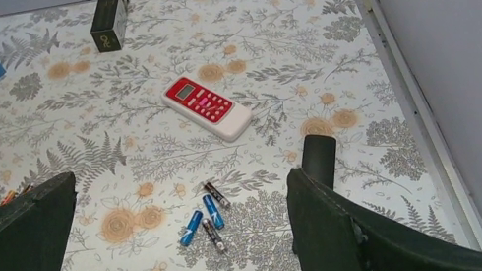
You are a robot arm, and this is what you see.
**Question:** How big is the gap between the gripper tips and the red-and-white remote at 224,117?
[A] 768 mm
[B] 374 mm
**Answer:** B

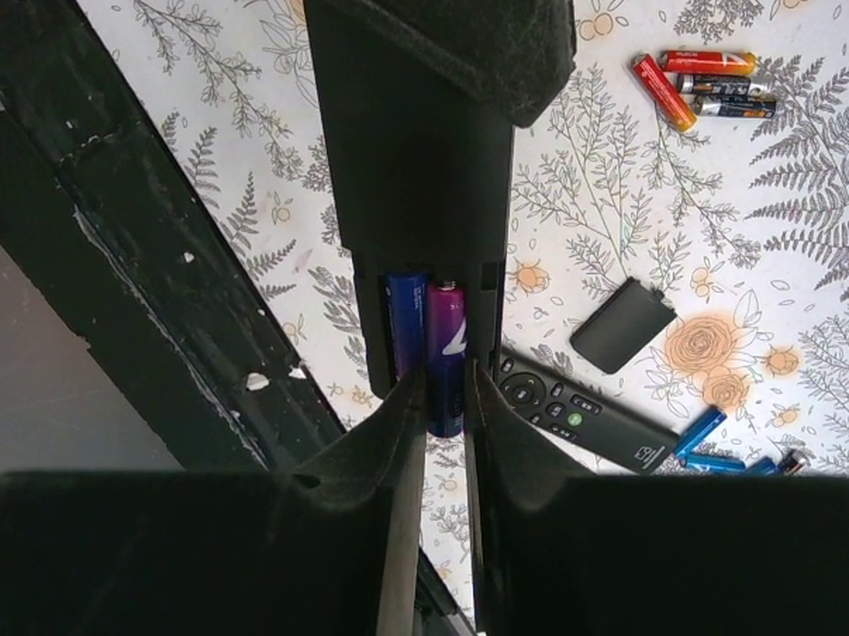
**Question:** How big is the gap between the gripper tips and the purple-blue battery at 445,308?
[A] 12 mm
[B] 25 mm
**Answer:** B

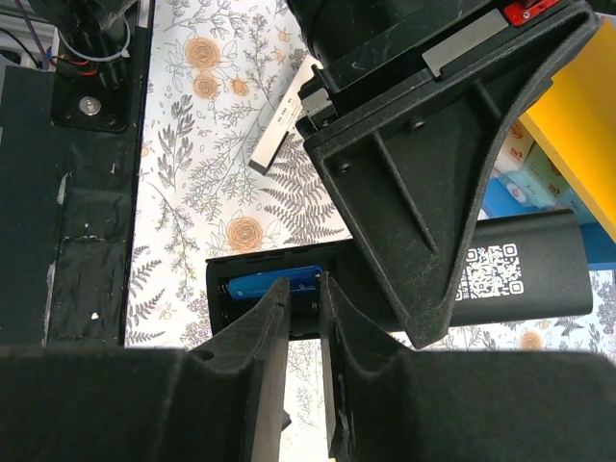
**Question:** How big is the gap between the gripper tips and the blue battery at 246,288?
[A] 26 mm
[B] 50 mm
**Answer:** A

